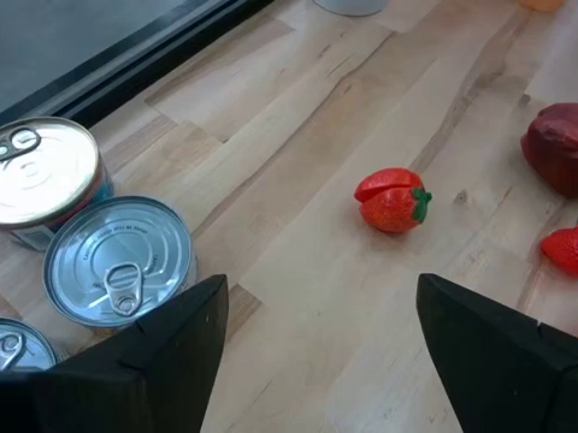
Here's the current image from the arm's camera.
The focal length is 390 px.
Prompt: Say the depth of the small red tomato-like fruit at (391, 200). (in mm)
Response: 259 mm or so.

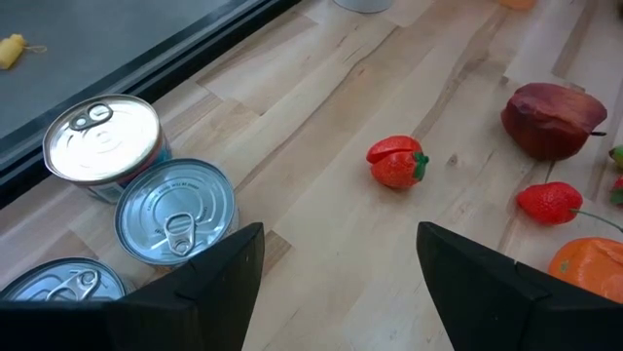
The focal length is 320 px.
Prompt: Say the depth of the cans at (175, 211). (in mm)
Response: 231 mm or so.

